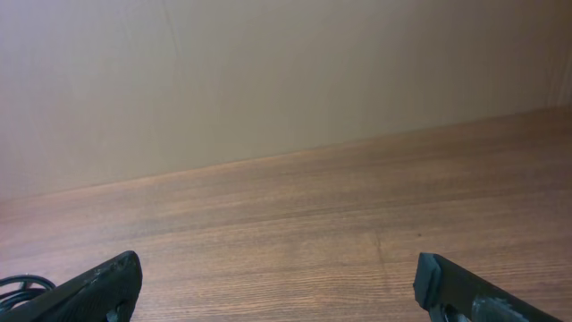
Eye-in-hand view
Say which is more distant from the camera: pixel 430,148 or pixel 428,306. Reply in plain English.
Measured from the camera, the farther of pixel 430,148 and pixel 428,306 is pixel 430,148.

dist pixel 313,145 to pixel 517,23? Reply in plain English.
The distance separating pixel 313,145 and pixel 517,23 is roughly 16.7 inches.

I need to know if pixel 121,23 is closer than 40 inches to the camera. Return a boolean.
true

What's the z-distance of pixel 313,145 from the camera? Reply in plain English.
Along the camera's viewing axis, pixel 313,145 is 24.7 inches out.

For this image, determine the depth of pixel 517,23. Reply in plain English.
The camera's distance to pixel 517,23 comes out to 19.9 inches.

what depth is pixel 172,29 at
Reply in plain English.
The camera is separated from pixel 172,29 by 21.1 inches.

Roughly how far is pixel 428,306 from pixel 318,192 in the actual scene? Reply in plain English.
A straight line from pixel 428,306 to pixel 318,192 would be 14.8 inches long.

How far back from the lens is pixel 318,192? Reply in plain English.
Pixel 318,192 has a depth from the camera of 18.4 inches.

